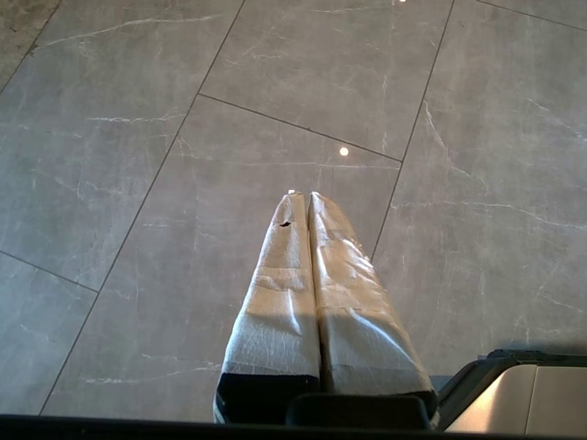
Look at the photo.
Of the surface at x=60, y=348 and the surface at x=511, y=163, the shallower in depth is the surface at x=60, y=348.
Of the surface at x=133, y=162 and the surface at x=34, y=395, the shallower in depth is the surface at x=34, y=395.
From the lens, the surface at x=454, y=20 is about 83.4 cm away.
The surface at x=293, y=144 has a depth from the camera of 73.6 cm.
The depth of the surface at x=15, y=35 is 78.4 cm.
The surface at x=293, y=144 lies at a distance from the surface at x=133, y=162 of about 29.6 cm.
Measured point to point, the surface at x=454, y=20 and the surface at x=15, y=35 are 89.9 cm apart.
